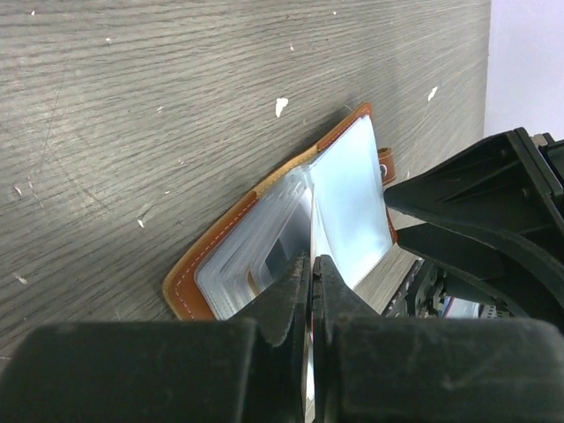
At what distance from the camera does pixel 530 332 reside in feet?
0.10

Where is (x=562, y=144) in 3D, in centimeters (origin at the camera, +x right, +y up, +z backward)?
(14.9, 3.5, -18.8)

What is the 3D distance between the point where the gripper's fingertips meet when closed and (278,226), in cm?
1.8

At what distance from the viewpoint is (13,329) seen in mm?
101

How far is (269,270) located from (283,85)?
8.4cm

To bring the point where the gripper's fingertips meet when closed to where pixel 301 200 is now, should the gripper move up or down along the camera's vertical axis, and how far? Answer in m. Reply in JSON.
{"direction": "up", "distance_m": 0.024}

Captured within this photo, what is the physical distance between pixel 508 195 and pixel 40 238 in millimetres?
196

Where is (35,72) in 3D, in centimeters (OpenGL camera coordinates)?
(-5.9, 3.4, -9.7)

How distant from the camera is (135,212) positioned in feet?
0.40

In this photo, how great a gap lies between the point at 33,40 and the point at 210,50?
5.6 centimetres

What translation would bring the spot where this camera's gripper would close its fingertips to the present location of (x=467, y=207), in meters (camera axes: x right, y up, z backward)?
(0.085, 0.021, -0.040)

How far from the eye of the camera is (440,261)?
0.24 meters

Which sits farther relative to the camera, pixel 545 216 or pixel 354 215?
pixel 354 215

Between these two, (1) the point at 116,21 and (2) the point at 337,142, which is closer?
(1) the point at 116,21

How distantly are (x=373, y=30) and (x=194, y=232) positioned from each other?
177 mm

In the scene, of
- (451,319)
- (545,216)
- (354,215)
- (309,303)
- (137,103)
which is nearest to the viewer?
(451,319)

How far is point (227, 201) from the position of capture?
0.15m

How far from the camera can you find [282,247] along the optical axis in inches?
5.93

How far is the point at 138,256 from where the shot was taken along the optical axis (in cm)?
12.6

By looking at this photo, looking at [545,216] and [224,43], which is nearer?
[224,43]

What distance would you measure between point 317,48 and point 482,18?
1.382 feet

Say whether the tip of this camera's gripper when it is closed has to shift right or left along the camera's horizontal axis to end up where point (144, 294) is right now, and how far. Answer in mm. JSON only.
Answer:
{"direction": "left", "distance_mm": 56}

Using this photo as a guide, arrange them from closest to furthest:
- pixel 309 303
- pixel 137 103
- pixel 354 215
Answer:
pixel 309 303 < pixel 137 103 < pixel 354 215

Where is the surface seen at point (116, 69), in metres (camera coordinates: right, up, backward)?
(-0.047, 0.040, -0.112)

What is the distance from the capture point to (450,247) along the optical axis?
0.795 feet

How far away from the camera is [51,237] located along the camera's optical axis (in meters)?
0.10

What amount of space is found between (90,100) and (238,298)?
7.8cm
